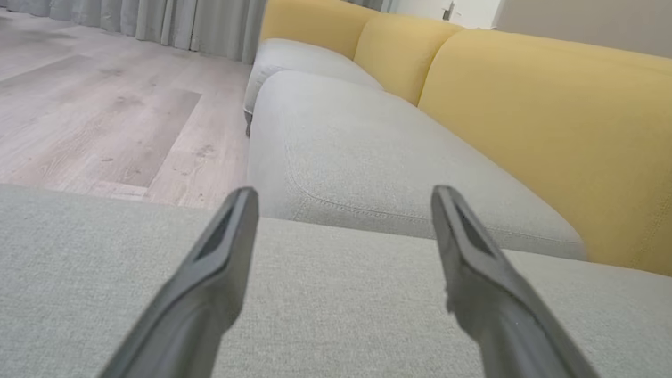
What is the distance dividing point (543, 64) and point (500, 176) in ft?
1.209

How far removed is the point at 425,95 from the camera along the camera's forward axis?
5.486 ft

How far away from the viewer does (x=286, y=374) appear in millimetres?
256

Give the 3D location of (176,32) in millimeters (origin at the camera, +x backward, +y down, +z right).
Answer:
(-3355, -1227, -1247)

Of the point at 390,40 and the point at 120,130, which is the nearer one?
the point at 120,130

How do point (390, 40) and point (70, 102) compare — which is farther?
point (390, 40)

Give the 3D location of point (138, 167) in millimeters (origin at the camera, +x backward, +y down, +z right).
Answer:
(-1313, -67, -594)

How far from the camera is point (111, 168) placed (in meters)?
1.261

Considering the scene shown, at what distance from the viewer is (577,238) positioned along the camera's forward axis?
77.4 cm

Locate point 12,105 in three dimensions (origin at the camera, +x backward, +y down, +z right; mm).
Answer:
(-1487, -290, -1127)

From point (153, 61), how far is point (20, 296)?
2754mm

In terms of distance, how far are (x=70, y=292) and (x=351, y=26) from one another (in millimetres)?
2678

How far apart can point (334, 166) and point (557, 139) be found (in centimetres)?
54.3

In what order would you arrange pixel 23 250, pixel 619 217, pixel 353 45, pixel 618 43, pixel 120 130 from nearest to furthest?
pixel 23 250 → pixel 619 217 → pixel 618 43 → pixel 120 130 → pixel 353 45

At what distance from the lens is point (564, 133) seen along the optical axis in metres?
0.921

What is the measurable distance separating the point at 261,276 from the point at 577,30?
144.9 cm

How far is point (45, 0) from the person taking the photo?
3.096 metres

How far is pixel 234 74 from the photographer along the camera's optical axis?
2.975 m

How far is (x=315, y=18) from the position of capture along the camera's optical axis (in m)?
2.690

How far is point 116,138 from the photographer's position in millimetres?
1456

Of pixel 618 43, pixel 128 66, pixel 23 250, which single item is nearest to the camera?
pixel 23 250

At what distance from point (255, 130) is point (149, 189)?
0.332 meters
